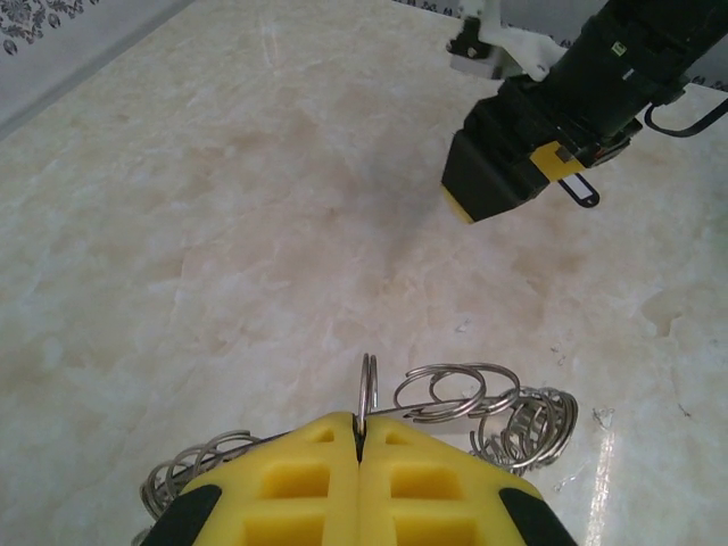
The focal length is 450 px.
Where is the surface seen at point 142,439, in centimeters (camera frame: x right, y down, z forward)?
(-14.3, 10.9, 29.8)

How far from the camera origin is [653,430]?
1.010 ft

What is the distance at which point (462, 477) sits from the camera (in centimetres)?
6.7

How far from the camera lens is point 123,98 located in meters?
0.49

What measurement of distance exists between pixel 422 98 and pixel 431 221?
0.18 metres

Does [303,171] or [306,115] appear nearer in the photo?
[303,171]

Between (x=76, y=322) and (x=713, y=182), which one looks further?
(x=713, y=182)

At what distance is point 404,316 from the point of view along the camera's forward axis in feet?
1.16

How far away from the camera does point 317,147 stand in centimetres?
45.4

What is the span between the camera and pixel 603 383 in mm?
326

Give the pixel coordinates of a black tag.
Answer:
(579,190)

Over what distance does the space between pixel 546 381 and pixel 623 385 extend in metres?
0.06

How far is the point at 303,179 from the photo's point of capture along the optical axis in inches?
16.90

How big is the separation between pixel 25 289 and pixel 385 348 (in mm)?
292

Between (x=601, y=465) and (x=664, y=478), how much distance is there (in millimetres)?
41

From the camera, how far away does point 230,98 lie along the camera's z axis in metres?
0.49

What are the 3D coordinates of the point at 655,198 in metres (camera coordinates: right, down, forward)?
(0.289, -0.075, 0.427)

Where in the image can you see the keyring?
(366, 389)

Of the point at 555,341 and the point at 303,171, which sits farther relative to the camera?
the point at 303,171
